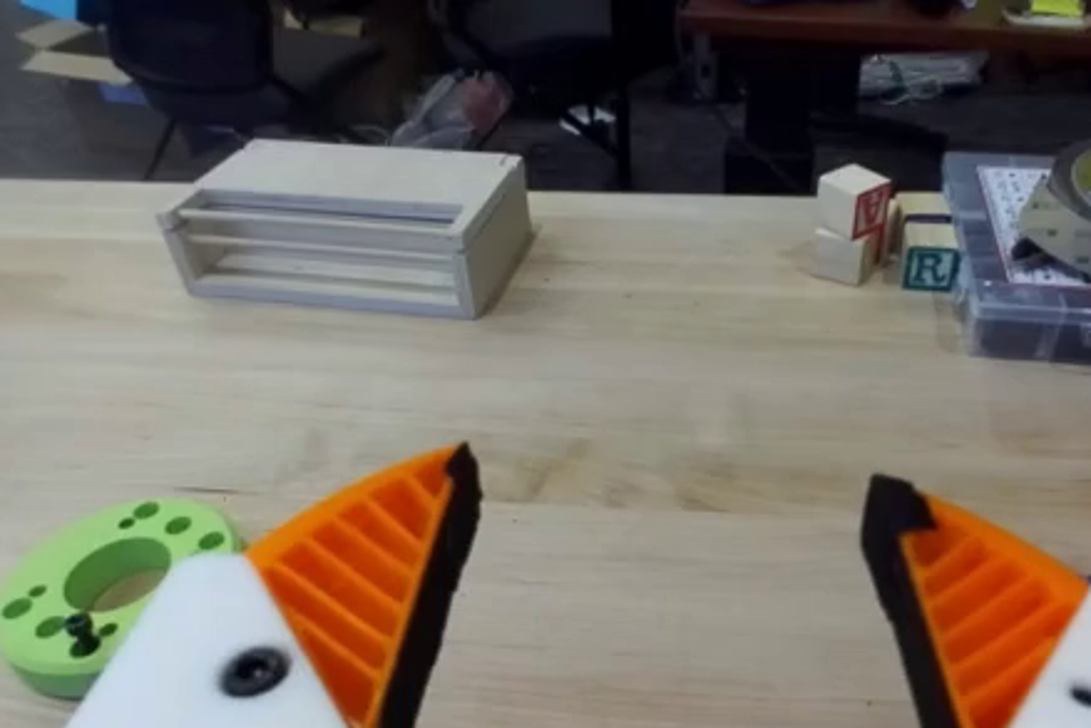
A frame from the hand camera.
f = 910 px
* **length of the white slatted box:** 0.21 meters
